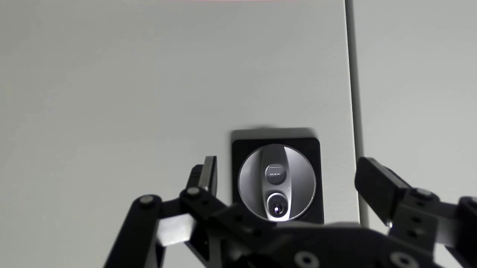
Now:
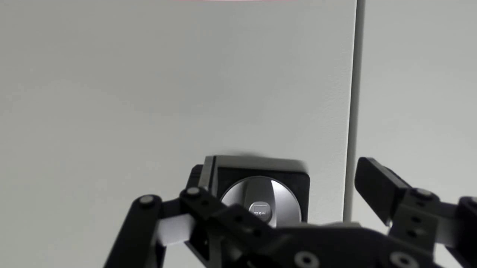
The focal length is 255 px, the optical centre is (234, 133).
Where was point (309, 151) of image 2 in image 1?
[316, 119]
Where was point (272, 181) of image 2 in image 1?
[285, 148]
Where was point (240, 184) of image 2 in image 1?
[256, 152]
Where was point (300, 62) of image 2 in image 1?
[300, 44]
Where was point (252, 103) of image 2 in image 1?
[261, 83]
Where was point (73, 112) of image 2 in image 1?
[120, 106]
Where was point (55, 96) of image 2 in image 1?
[107, 95]
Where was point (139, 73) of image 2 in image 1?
[169, 70]
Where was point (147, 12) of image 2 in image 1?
[172, 23]
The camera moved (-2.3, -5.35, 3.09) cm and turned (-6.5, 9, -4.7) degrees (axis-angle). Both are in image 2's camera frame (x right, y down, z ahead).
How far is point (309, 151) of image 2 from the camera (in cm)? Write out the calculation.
Same point in image 1: (316, 119)
Lens distortion: small
Corrected for the turn = (316, 119) rotated by (6.5, -9, 4.7) degrees = (276, 96)
Parallax in y = 96 − 151 = -55 px
Pixels from centre = 96 − 133 = -37 px
Depth = (focal length × move down − pixels from centre × move ahead) / parallax = (255 × (-5.35) − (-37) × 3.09) / (-55) = (-1364.25 − (-114.33)) / (-55) = -1249.92 / (-55) = 22.7 cm
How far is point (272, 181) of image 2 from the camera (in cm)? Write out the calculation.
Same point in image 1: (285, 148)
Lens distortion: small
Corrected for the turn = (285, 148) rotated by (6.5, -9, 4.7) degrees = (244, 121)
Parallax in y = 121 − 181 = -60 px
Pixels from centre = 121 − 133 = -12 px
Depth = (focal length × move down − pixels from centre × move ahead) / parallax = (255 × (-5.35) − (-12) × 3.09) / (-60) = (-1364.25 − (-37.08)) / (-60) = -1327.17 / (-60) = 22.1 cm
